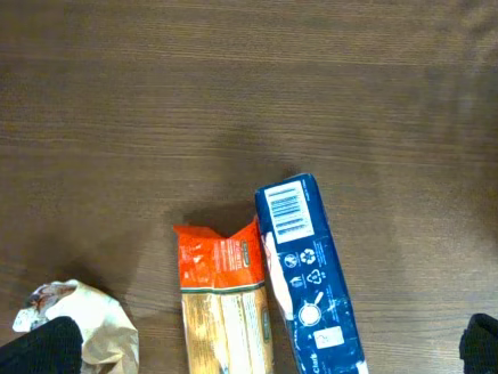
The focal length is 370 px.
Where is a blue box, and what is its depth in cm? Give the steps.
Pixel: (303, 266)
Endpoints: (280, 308), (346, 290)
Apparent span = sqrt((346 - 280)^2 + (308 - 290)^2) = 68 px
Physical span: about 5.6 cm
Depth = focal length * physical span / apparent span = 370 * 5.6 / 68 = 30.5 cm
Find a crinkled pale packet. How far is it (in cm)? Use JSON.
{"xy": [73, 300], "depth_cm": 32.7}
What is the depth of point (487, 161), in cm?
36.9
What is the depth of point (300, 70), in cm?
38.9
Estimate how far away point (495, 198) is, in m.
0.37
